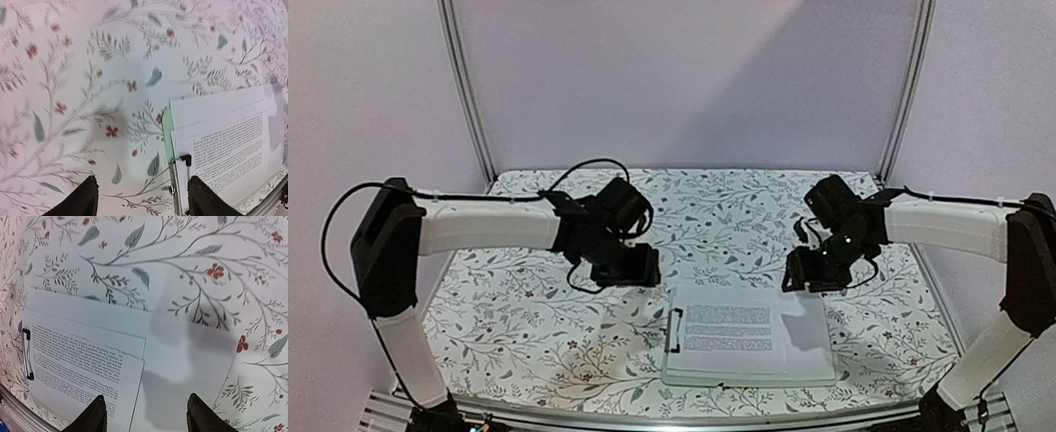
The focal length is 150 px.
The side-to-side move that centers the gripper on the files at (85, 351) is 7 cm left.
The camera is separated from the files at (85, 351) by 18 cm.
